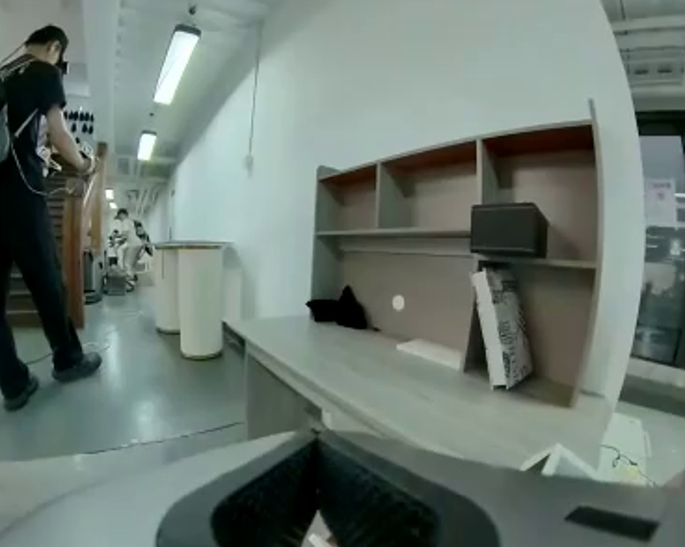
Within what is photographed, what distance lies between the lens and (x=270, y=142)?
1.681 m

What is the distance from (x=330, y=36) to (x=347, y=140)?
656 mm

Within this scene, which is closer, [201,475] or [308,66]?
[201,475]

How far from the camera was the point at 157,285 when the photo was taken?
211.3cm

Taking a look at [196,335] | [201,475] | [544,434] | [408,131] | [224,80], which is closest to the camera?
[201,475]

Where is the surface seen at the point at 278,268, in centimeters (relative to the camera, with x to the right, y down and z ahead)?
(-37.8, -2.9, 161.8)

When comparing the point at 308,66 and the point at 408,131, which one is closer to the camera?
the point at 408,131

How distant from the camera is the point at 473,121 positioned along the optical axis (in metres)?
0.744

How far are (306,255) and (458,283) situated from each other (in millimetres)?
808

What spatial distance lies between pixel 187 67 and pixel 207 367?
3.008 m

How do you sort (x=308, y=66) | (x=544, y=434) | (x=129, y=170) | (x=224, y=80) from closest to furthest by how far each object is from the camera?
(x=544, y=434) → (x=308, y=66) → (x=224, y=80) → (x=129, y=170)

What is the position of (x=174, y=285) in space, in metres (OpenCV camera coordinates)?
(-1.383, 0.090, 2.060)

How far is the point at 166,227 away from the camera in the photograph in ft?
13.923

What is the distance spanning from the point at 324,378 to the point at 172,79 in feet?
9.404

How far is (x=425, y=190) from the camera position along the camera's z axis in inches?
33.97

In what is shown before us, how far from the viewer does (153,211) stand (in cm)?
423.2

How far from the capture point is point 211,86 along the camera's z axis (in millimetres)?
2742

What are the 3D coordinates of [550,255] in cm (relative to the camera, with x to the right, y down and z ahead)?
(50.6, -4.8, 61.2)

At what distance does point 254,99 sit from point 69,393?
7.389 feet

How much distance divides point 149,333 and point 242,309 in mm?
922

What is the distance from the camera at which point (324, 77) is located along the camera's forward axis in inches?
49.51

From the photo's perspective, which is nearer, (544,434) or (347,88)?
(544,434)

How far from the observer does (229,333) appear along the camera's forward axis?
2.182m
